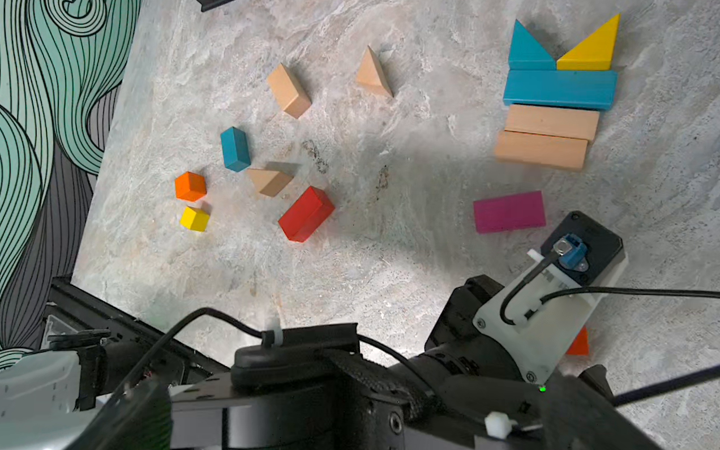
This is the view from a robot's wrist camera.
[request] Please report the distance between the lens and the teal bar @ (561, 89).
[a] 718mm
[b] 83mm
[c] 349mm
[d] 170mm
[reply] [c]
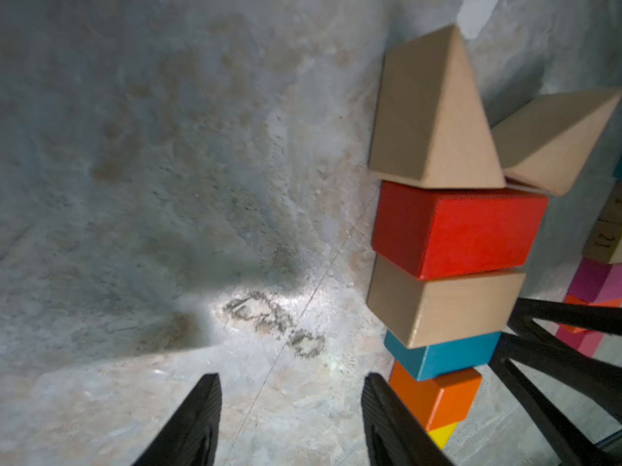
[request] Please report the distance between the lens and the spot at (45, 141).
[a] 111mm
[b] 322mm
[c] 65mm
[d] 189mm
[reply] [c]
